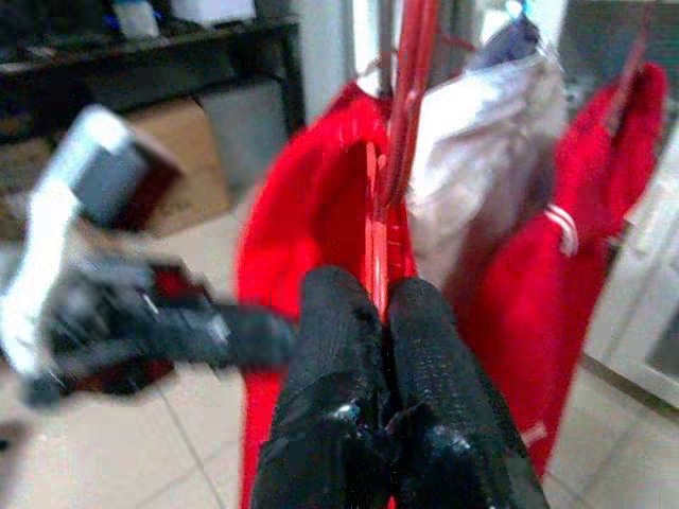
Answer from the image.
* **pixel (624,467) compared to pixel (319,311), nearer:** pixel (319,311)
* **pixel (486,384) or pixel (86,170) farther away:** pixel (86,170)
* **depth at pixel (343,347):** 6.4 centimetres
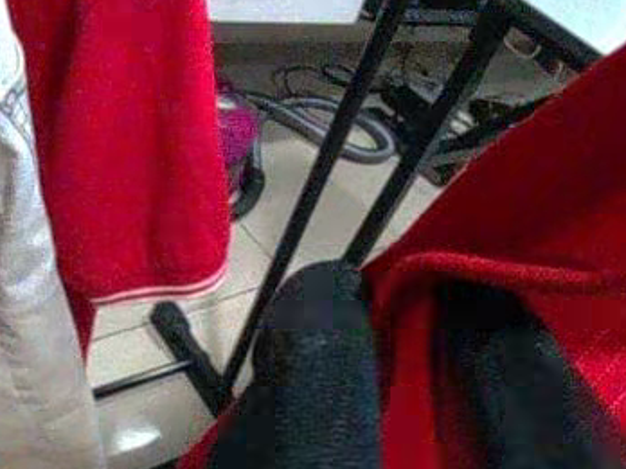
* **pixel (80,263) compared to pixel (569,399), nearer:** pixel (569,399)
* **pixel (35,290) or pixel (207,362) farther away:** pixel (207,362)
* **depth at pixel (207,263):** 43.2 centimetres
